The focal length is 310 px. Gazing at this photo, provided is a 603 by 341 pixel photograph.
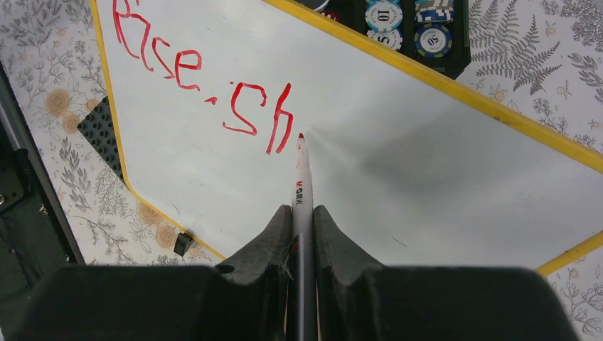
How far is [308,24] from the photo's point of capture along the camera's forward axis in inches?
6.31

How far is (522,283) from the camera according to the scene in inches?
1.28

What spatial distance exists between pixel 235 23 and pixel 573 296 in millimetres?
418

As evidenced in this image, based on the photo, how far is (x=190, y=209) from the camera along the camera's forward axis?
0.319 metres

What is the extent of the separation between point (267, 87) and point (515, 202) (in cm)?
15.4

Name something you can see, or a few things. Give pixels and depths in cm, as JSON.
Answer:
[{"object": "white marker", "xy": [301, 181], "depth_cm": 15.0}]

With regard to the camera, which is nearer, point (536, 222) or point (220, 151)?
point (536, 222)

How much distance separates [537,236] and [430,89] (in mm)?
99

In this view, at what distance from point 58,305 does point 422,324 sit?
0.122 ft

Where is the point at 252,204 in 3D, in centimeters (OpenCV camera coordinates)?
(-4.4, 2.6, 26.3)

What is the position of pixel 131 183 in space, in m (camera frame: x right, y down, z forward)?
(-0.197, 0.011, 0.347)

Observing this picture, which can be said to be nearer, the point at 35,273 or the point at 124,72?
the point at 124,72

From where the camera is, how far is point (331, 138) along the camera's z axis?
0.627 ft

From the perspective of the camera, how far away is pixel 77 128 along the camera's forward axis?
0.411 m

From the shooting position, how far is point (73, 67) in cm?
43.7

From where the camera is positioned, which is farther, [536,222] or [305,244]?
[536,222]

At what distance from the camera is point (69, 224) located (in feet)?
1.342

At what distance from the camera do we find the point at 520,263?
0.578ft
